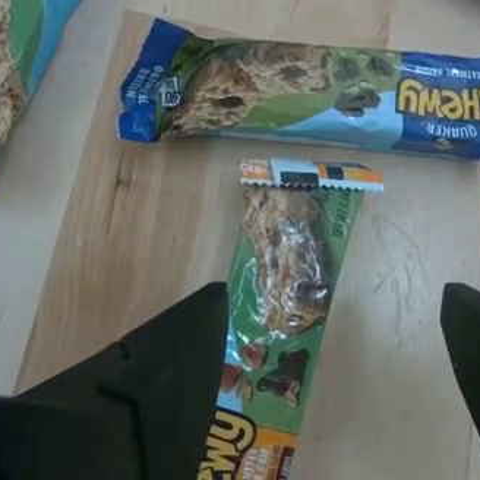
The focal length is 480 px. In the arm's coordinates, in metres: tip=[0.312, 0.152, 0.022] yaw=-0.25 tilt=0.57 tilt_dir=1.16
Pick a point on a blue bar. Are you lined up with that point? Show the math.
Blue bar: pixel (319, 92)
Going straight down, the gripper lands at: (321, 305)
Gap right in the picture ≈ -0.001 m
Gap up in the picture ≈ 0.063 m
Picture right, in the arm's axes = (cos(yaw), sin(yaw)) = (cos(-0.25), sin(-0.25)) = (0.969, -0.247)
Picture up, in the arm's axes = (-sin(yaw), cos(yaw)) = (0.247, 0.969)
Move = gap right × picture right + gap up × picture up = -0.001 × (0.969, -0.247) + 0.063 × (0.247, 0.969) = (0.015, 0.061) m
Target = tip + move = (0.312, 0.152) + (0.015, 0.061) = (0.327, 0.213) m
Distance to move = √(0.015² + 0.061²) = 0.063 m
Lined up (within 0.02 m)? 0.063 ≥ 0.02, so no
